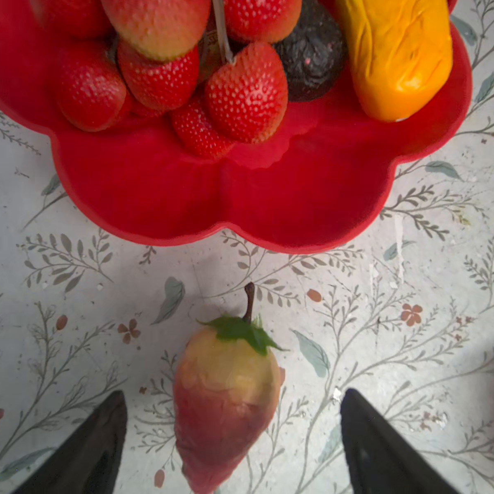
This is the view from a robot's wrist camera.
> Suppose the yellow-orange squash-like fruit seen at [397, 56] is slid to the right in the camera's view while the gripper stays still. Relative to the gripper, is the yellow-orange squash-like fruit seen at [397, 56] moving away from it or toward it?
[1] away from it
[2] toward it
1
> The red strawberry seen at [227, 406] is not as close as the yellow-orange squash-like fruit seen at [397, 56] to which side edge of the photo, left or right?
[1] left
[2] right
2
